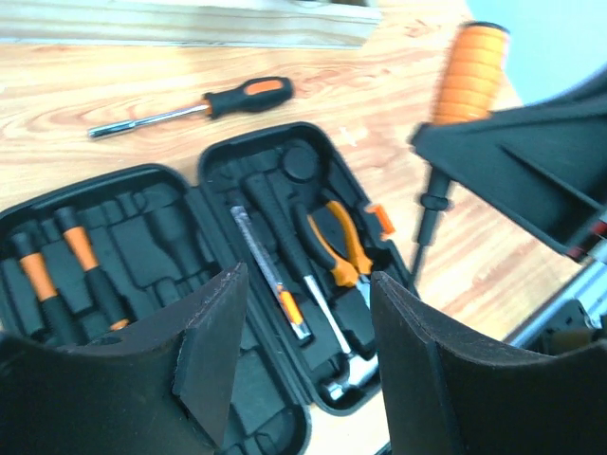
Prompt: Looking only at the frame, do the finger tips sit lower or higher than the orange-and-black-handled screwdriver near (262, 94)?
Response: lower

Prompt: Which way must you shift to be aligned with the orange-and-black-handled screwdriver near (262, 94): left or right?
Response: left

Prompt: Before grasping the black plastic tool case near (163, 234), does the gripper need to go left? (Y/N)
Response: Y

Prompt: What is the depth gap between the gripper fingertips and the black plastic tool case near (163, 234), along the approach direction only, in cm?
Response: about 10.5 centimeters

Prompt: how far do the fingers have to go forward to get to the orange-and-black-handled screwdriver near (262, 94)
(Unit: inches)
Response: about 9.9 inches

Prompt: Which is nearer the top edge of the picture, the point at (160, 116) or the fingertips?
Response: the point at (160, 116)

